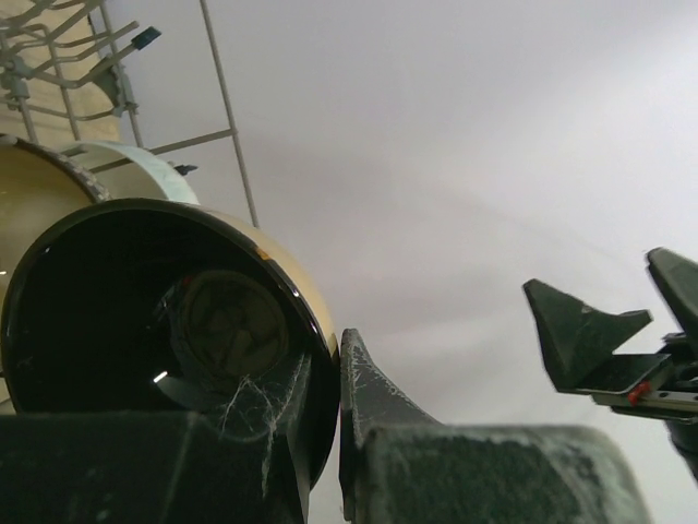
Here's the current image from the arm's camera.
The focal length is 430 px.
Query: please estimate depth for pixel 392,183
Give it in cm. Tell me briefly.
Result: The distance from the camera to pixel 392,183 is 48.4 cm.
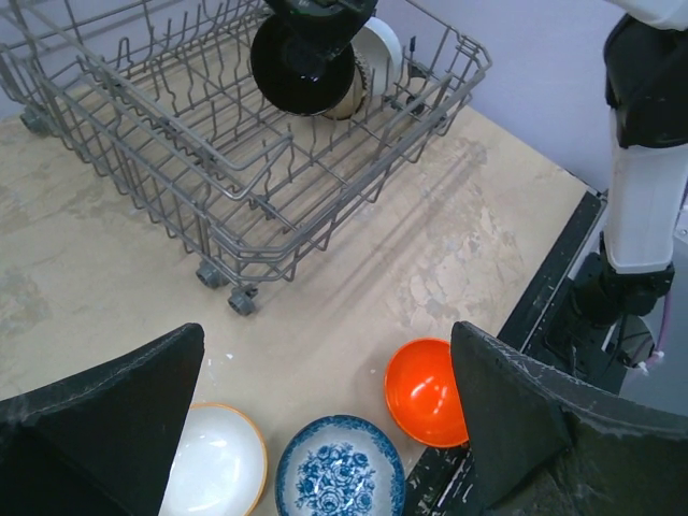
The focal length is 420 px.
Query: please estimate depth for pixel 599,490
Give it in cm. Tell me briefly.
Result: The distance from the camera to pixel 599,490 is 6.3 cm.
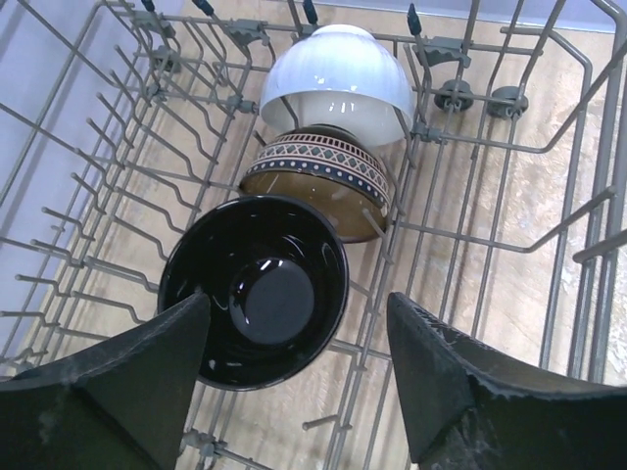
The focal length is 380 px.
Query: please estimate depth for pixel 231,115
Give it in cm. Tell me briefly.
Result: The distance from the camera to pixel 231,115 is 40.4 cm.
